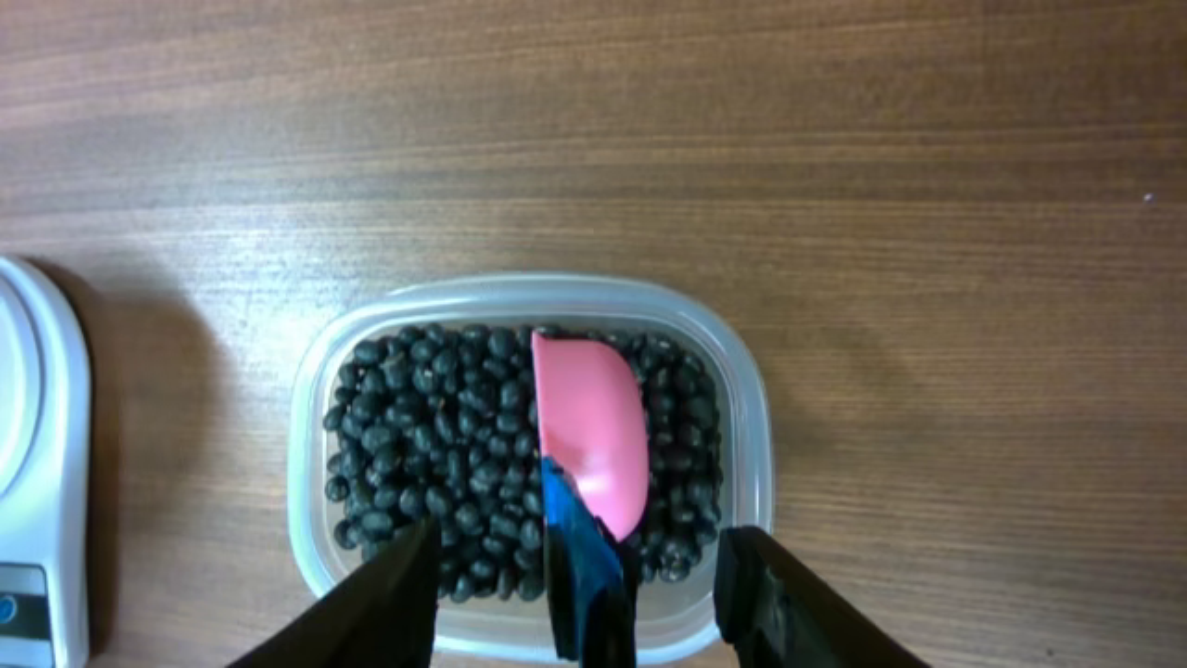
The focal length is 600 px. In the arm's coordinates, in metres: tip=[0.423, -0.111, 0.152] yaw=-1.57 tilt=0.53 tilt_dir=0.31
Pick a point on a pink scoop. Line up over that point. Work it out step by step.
Pink scoop: pixel (590, 423)
Spot straight below the gripper: (640, 465)
Offset right in the image ≈ -0.015 m
Offset up in the image ≈ 0.013 m
Image right, in the arm's axes = (cos(yaw), sin(yaw)) = (cos(-1.57), sin(-1.57)) = (0.001, -1.000)
Image up, in the arm's axes = (-sin(yaw), cos(yaw)) = (1.000, 0.001)
Move = offset right * image right + offset up * image up = -0.015 * (0.001, -1.000) + 0.013 * (1.000, 0.001) = (0.013, 0.015) m
New position = tip + move = (0.423, -0.111) + (0.013, 0.015) = (0.436, -0.096) m
Distance to move = sqrt(0.013^2 + 0.015^2) = 0.01985 m
Lined up to begin with (within 0.02 m)? 0.01985 < 0.02, so yes
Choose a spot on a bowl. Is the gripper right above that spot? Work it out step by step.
Bowl: pixel (488, 628)
Spot straight below the gripper: (640, 465)
Offset right in the image ≈ -0.050 m
Offset up in the image ≈ -0.055 m
Image right, in the arm's axes = (cos(yaw), sin(yaw)) = (cos(-1.57), sin(-1.57)) = (0.001, -1.000)
Image up, in the arm's axes = (-sin(yaw), cos(yaw)) = (1.000, 0.001)
Move = offset right * image right + offset up * image up = -0.050 * (0.001, -1.000) + (-0.055) * (1.000, 0.001) = (-0.055, 0.050) m
New position = tip + move = (0.423, -0.111) + (-0.055, 0.050) = (0.368, -0.061) m
Distance to move = sqrt((-0.055)^2 + 0.050^2) = 0.074 m
Lined up (within 0.02 m)? 0.074 >= 0.02, so no
